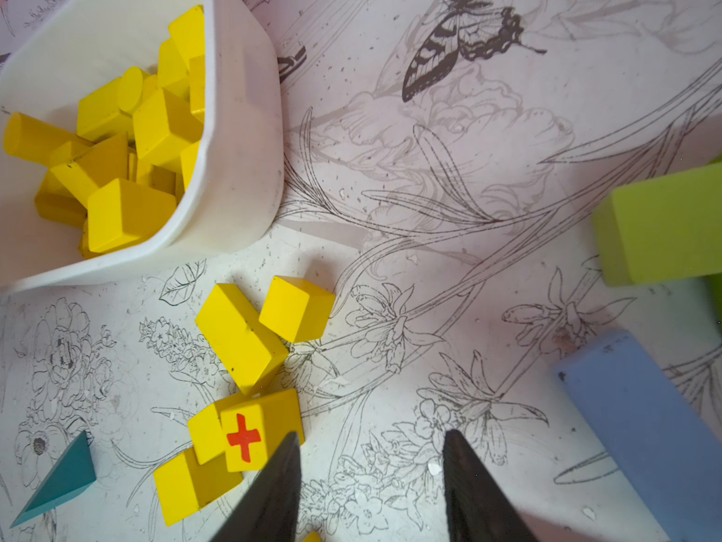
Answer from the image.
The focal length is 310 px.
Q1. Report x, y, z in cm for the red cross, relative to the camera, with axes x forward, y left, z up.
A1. (15.6, 6.3, -7.7)

